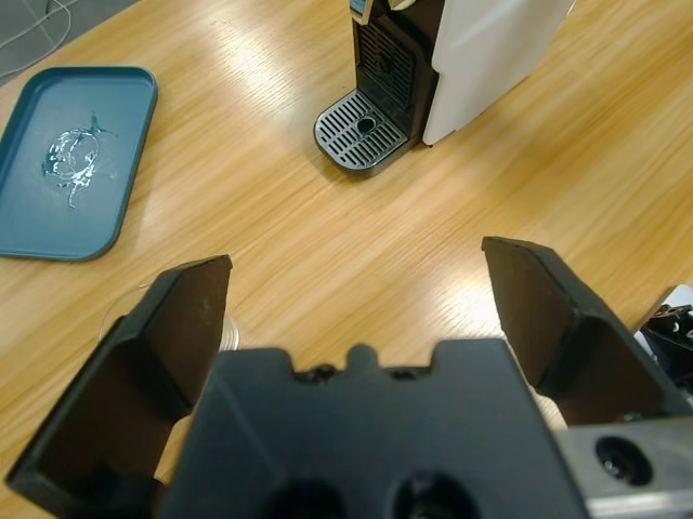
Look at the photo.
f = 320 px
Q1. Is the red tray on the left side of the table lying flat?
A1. Yes, but it's blue, not red.

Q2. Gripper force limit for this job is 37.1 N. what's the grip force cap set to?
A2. 37.1 N

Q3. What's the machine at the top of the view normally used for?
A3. It's normally used for making coffee.

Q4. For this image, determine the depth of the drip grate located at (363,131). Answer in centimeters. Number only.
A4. 33.4

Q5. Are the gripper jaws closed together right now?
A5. No, the jaws are spread apart.

